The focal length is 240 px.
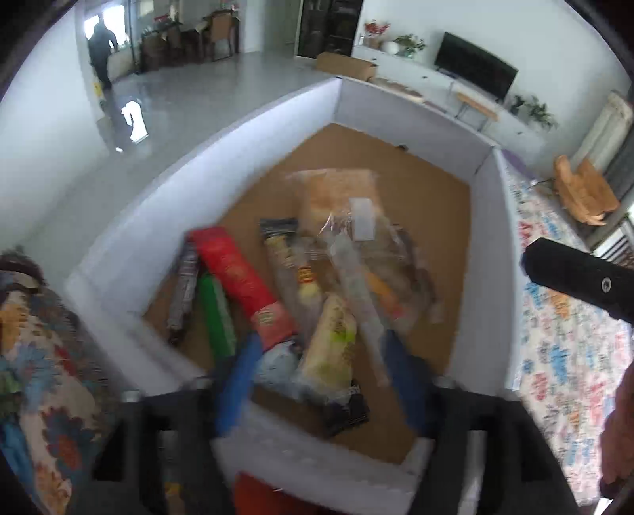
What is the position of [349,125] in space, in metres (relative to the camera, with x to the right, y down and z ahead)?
(0.054, -0.273, 0.394)

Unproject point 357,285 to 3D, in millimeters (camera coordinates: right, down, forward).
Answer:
(36, 12, 236)

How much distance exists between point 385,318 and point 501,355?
0.119 m

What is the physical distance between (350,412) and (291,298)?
11.5cm

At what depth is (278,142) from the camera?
28.9 centimetres

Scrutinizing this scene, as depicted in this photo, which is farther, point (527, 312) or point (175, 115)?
point (175, 115)

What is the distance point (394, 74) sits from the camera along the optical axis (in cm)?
192.4

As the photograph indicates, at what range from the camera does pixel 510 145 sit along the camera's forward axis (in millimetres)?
1750

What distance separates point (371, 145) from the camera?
37.8 cm

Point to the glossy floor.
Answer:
[132, 121]

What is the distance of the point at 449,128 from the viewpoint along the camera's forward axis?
0.308 metres

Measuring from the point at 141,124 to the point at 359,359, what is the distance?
198.5cm

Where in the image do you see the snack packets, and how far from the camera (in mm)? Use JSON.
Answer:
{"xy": [306, 280], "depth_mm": 231}

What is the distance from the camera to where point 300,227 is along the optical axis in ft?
0.861

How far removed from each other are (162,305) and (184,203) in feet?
0.348

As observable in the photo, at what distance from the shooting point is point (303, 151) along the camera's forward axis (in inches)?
13.43

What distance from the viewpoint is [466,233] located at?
1.023 ft

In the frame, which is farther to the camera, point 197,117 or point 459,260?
point 197,117

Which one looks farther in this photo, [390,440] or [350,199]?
[350,199]
